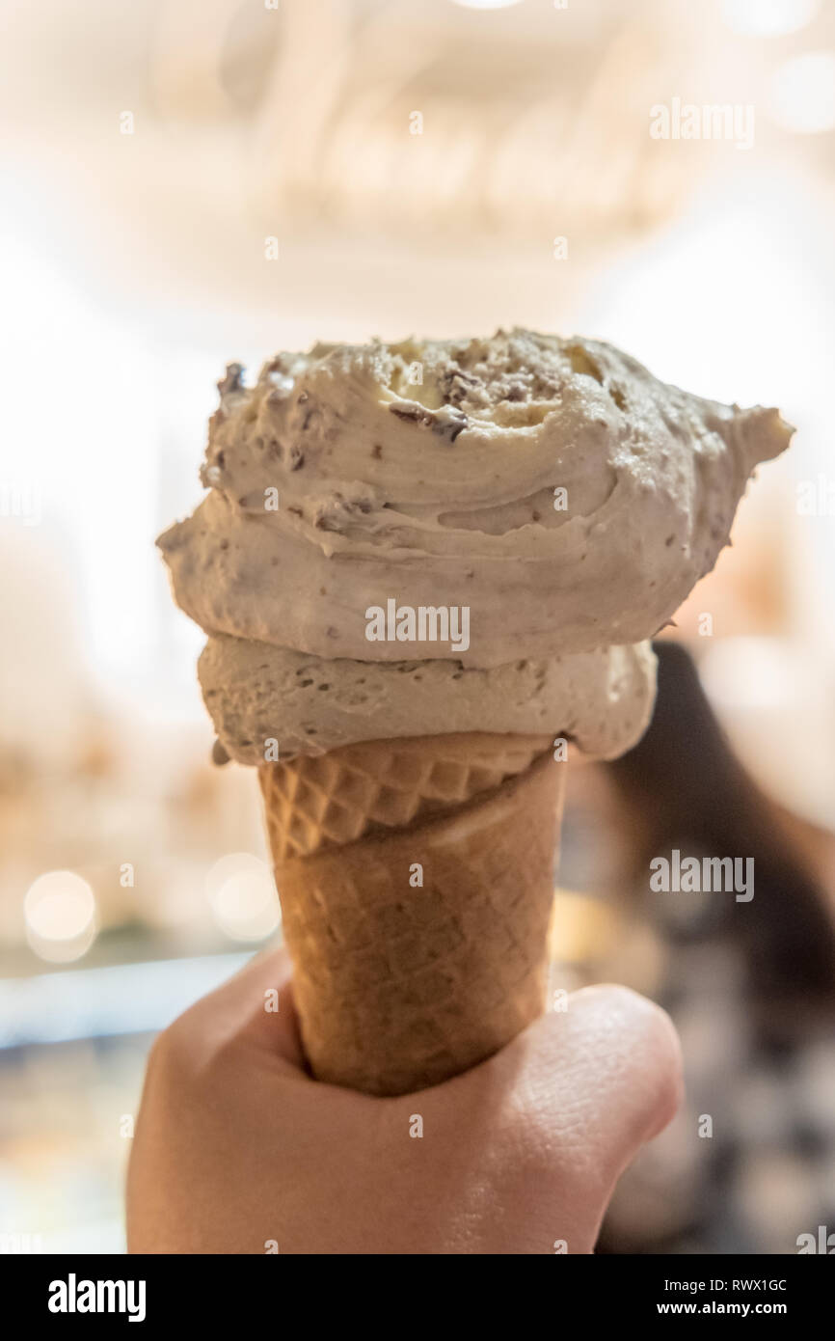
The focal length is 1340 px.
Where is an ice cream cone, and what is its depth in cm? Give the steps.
Location: (415, 901)
Edges: (388, 1092), (439, 738)
Apparent size = √((439 − 388)² + (1092 − 738)²) = 358 px
Real size ≈ 6.0 cm
Depth = focal length × real size ÷ apparent size = 1340 × 6.0 ÷ 358 = 22.5 cm
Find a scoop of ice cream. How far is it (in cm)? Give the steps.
Location: (460, 496)
Edges: (160, 539), (787, 443)
Apparent size = √((787 − 160)² + (539 − 443)²) = 634 px
Real size ≈ 9.6 cm
Depth = focal length × real size ÷ apparent size = 1340 × 9.6 ÷ 634 = 20.3 cm
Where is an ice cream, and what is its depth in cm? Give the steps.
Location: (439, 652)
Edges: (353, 1086), (502, 336)
Apparent size = √((502 − 353)² + (1086 − 336)²) = 765 px
Real size ≈ 11.9 cm
Depth = focal length × real size ÷ apparent size = 1340 × 11.9 ÷ 765 = 20.8 cm
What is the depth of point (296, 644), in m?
0.207
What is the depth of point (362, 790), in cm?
21.3
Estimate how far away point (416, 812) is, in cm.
21.5
